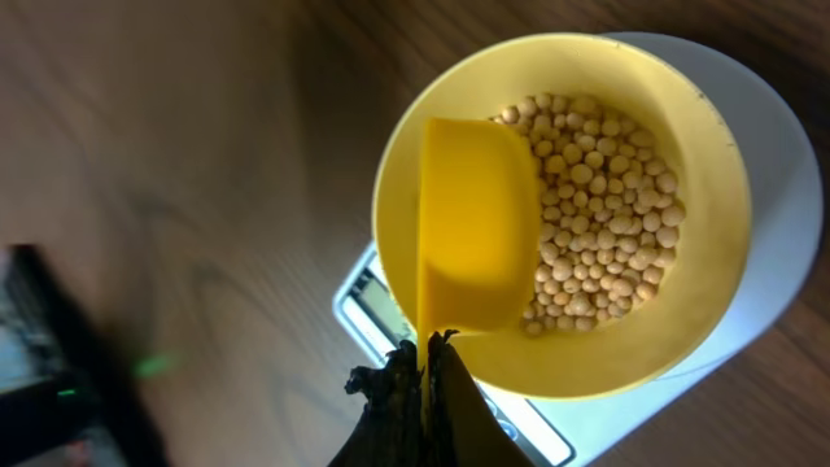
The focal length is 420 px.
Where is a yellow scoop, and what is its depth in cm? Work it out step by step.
Pixel: (480, 186)
Opposite edges: (476, 331), (482, 121)
Apparent span = √((482 - 476)² + (331 - 121)²) = 210 px
Real span ≈ 5.4 cm
Depth = focal length · real span / apparent span = 420 · 5.4 / 210 = 10.8 cm
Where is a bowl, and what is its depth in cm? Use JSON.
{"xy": [563, 365], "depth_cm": 15.3}
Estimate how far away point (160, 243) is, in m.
0.365
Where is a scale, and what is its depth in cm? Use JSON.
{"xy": [563, 432], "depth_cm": 19.5}
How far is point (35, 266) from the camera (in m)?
0.460
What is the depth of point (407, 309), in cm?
16.3
